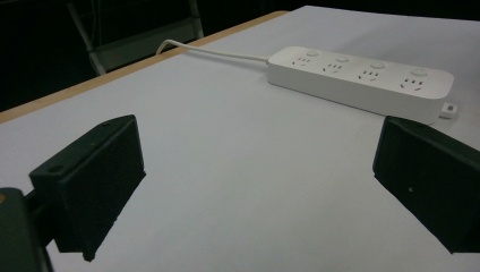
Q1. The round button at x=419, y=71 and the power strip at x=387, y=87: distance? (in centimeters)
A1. About 5.1 cm

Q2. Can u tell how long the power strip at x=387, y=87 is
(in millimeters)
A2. About 193 mm

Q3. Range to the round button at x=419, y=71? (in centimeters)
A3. About 26.6 cm

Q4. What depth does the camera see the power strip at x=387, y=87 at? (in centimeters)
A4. About 25.1 cm

